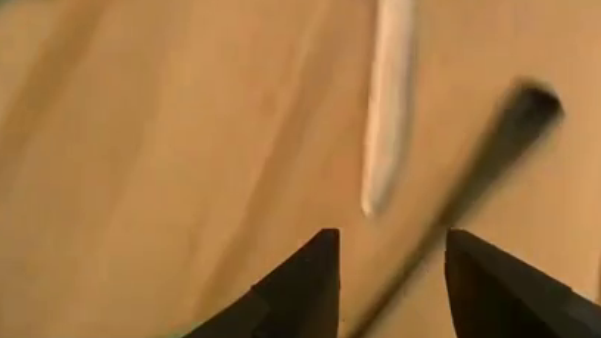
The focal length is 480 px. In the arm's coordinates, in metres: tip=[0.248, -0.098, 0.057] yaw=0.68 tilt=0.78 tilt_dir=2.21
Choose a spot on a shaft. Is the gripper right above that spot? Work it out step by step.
Shaft: pixel (360, 332)
Where the gripper would land: (358, 302)
Gap right in the image: about 0.001 m
Gap up in the image: about -0.010 m
Image right, in the arm's axes = (cos(yaw), sin(yaw)) = (cos(0.68), sin(0.68)) = (0.778, 0.629)
Image up, in the arm's axes = (-sin(yaw), cos(yaw)) = (-0.629, 0.778)
Move = gap right * image right + gap up * image up = 0.001 * (0.778, 0.629) + (-0.010) * (-0.629, 0.778) = (0.007, -0.007) m
Target = tip + move = (0.248, -0.098) + (0.007, -0.007) = (0.255, -0.105) m
Distance to move = sqrt(0.007^2 + (-0.007)^2) = 0.010 m
Lined up (within 0.02 m)? 0.010 < 0.02, so yes
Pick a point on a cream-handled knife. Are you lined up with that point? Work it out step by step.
Cream-handled knife: pixel (385, 90)
Where the gripper would land: (358, 302)
Gap right in the image: about 0.014 m
Gap up in the image: about 0.090 m
Image right, in the arm's axes = (cos(yaw), sin(yaw)) = (cos(0.68), sin(0.68)) = (0.778, 0.629)
Image up, in the arm's axes = (-sin(yaw), cos(yaw)) = (-0.629, 0.778)
Move = gap right * image right + gap up * image up = 0.014 * (0.778, 0.629) + 0.090 * (-0.629, 0.778) = (-0.046, 0.079) m
Target = tip + move = (0.248, -0.098) + (-0.046, 0.079) = (0.202, -0.019) m
Distance to move = sqrt((-0.046)^2 + 0.079^2) = 0.091 m
Lined up (within 0.02 m)? 0.091 >= 0.02, so no
